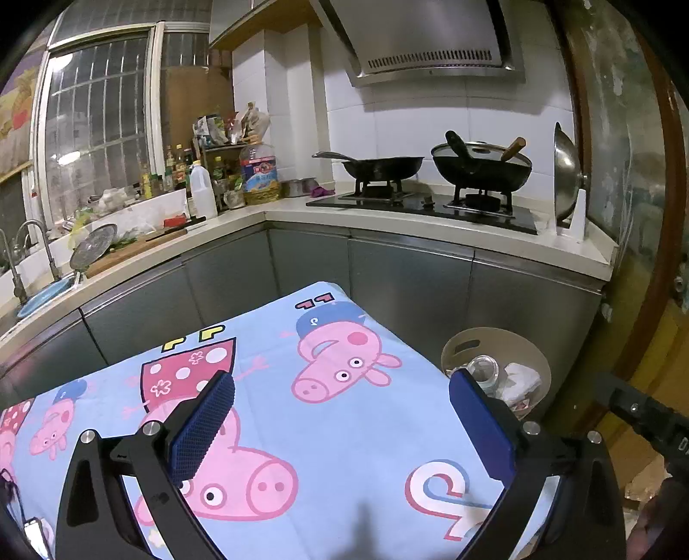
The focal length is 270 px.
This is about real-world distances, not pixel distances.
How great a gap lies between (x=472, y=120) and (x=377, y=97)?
0.457m

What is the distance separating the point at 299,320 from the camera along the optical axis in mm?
490

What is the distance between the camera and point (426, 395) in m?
0.324

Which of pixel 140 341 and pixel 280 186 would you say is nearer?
pixel 140 341

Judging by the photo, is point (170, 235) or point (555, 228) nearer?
point (555, 228)

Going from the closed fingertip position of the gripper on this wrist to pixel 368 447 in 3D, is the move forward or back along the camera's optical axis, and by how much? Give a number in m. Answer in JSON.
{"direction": "forward", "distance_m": 0.141}

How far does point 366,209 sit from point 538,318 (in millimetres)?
585

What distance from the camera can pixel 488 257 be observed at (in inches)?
22.19

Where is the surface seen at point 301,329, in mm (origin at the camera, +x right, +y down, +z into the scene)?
(-71, 59, 468)

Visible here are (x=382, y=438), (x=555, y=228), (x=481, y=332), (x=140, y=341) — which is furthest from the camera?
(x=140, y=341)

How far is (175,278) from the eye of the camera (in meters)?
0.725

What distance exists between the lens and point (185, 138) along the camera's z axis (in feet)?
3.457

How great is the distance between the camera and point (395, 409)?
0.313 meters

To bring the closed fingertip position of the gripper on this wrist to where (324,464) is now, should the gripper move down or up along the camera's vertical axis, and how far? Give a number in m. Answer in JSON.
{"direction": "down", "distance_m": 0.155}

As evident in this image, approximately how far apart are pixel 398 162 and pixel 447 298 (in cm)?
47.2

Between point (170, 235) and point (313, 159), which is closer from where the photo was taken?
point (170, 235)

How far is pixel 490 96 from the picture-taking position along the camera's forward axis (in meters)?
0.696

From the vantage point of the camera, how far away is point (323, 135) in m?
1.181

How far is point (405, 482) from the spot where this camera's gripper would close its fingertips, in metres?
0.206

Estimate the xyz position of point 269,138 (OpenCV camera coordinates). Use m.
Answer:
(-0.364, -0.799, 1.137)

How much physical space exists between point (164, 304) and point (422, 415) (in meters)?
0.790

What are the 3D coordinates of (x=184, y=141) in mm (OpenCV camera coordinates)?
(-840, -828, 1055)

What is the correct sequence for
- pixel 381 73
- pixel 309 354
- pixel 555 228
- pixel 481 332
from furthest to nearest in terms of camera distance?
1. pixel 381 73
2. pixel 555 228
3. pixel 481 332
4. pixel 309 354

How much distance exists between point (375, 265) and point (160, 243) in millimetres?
696

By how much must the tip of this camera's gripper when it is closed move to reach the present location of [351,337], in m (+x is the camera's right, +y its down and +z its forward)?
(0.017, 0.034, 0.310)

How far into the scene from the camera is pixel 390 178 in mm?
837

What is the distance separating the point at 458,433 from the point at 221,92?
71.83 inches
